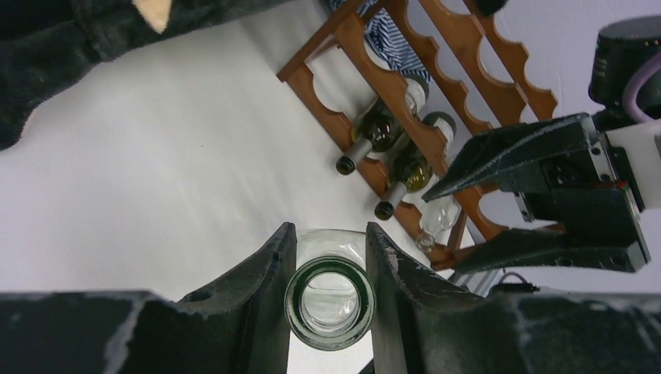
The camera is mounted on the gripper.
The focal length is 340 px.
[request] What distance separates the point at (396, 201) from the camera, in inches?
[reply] approximately 20.9 in
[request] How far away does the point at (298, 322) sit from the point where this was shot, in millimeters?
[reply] approximately 108 mm
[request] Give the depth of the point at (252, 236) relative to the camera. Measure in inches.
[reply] approximately 15.3 in
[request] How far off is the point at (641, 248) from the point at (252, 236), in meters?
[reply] approximately 0.347 m
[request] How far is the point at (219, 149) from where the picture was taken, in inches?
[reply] approximately 15.8 in
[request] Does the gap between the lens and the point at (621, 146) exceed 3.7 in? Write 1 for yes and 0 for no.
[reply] 1
